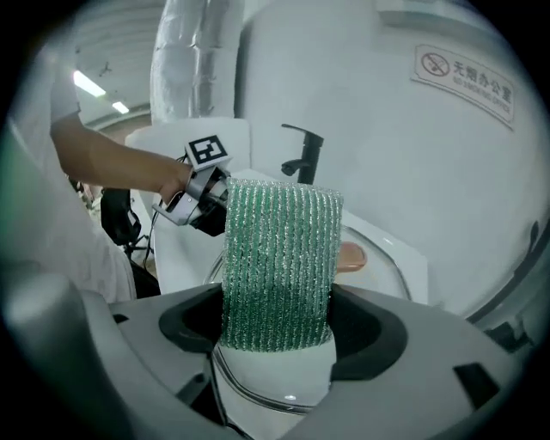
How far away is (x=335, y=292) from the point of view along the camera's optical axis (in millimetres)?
70

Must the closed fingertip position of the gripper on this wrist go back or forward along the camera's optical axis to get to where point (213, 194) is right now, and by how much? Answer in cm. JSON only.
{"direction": "forward", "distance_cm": 9.1}

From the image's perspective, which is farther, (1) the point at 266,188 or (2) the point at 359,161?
(2) the point at 359,161

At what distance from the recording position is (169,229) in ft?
0.828

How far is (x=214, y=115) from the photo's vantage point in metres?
0.446

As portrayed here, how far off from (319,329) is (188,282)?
19.3 centimetres

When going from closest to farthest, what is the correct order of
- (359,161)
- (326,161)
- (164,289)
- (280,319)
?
(280,319) < (164,289) < (359,161) < (326,161)

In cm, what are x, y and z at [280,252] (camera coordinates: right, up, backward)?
(0.3, -1.9, -7.6)

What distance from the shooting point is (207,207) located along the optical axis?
8.30 inches

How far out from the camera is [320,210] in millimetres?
83

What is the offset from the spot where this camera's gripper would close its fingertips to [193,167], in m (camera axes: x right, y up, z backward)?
(-0.116, 0.132, -0.061)

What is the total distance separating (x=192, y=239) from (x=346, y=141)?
0.434 metres

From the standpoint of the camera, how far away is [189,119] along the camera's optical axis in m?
0.369

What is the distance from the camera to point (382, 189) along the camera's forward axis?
254 mm

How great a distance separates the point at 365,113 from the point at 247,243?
0.386 m

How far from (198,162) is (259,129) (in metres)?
0.469

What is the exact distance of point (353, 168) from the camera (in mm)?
295

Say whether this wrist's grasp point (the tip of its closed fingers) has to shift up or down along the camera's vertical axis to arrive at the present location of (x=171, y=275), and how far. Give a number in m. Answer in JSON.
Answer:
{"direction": "down", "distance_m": 0.039}

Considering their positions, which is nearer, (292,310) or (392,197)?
(292,310)

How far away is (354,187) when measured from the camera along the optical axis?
1.014 feet

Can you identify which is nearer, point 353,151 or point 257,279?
point 257,279

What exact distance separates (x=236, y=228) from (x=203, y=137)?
20.6cm

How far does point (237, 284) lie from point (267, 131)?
57.7cm

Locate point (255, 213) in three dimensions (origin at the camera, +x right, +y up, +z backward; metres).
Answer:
(-0.013, 0.004, -0.079)

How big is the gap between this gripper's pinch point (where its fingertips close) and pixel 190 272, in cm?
15.7

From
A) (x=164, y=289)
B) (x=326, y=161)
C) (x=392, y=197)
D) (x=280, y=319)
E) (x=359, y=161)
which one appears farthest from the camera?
(x=326, y=161)

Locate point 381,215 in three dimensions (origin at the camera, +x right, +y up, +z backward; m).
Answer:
(0.264, 0.011, -0.271)
